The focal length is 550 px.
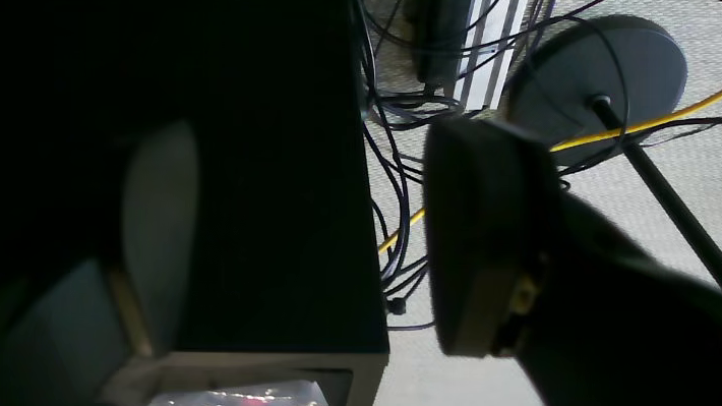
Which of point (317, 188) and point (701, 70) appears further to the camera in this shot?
point (701, 70)

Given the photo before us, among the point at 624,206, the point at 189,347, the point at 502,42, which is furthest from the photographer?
the point at 624,206

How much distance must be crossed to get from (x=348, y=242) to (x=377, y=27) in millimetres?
396

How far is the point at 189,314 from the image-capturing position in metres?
0.247

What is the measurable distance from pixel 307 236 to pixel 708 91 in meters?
0.688

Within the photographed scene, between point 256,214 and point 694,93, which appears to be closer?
point 256,214

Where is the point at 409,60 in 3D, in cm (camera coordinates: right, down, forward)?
(5.5, -16.6, 64.4)

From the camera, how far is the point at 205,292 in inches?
10.07

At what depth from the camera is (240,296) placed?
0.256m

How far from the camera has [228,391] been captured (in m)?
0.254

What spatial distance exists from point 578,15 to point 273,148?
1.609 ft

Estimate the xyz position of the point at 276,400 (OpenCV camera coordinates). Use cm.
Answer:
(-4.1, 9.3, 26.2)

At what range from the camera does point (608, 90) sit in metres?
0.720

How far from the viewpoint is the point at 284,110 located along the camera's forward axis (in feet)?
1.165

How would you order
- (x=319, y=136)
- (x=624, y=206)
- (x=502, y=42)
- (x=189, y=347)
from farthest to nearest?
(x=624, y=206) → (x=502, y=42) → (x=319, y=136) → (x=189, y=347)

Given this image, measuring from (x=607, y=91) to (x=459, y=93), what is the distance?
20.1 centimetres

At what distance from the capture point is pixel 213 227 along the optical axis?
28.1cm

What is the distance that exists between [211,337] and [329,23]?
0.281 m

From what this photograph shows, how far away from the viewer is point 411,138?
2.343 feet

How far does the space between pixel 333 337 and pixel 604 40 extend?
582mm

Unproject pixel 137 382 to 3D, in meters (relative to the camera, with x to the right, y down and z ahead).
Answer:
(-0.102, 0.081, 0.247)

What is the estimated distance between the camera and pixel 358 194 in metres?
0.310

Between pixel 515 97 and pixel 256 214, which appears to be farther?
pixel 515 97
